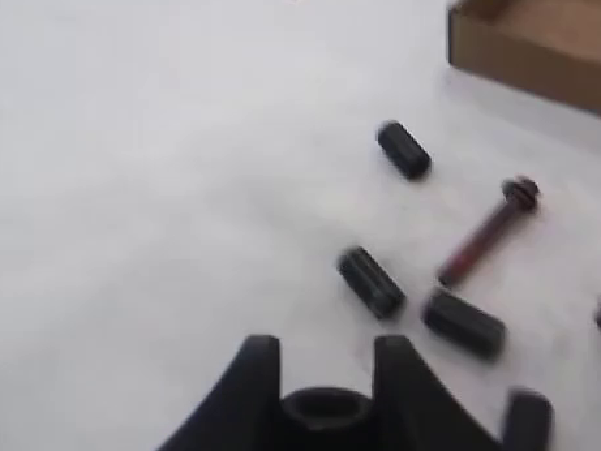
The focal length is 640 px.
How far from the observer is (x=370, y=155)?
37.9 cm

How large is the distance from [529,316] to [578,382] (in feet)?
0.119

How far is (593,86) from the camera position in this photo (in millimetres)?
363

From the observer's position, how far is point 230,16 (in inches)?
19.40

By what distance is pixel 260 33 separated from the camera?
0.474m

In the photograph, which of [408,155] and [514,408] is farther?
[408,155]

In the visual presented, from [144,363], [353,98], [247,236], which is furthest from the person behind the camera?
[353,98]

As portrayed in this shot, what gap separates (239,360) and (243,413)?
1.8 centimetres

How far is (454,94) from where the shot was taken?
1.327 ft

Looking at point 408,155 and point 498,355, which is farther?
point 408,155

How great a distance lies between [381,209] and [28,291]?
19.2 centimetres

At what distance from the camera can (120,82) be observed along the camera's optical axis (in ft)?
1.492

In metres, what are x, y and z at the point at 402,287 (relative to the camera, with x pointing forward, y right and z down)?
(0.317, 0.050, 0.031)

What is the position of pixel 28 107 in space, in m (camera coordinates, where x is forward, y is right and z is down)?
(0.450, -0.187, -0.081)

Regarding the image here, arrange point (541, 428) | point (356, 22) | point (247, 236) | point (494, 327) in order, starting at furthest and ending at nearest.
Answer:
point (356, 22)
point (247, 236)
point (494, 327)
point (541, 428)

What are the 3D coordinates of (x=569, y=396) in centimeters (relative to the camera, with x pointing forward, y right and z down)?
(27.1, 11.4, 7.2)

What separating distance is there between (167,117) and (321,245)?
15.3 cm

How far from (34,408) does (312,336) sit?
0.129 m

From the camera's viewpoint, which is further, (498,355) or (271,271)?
(271,271)

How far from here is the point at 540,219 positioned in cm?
33.3

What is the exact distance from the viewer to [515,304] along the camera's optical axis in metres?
0.303

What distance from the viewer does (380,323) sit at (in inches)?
12.03

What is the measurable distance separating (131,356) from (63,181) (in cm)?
13.8
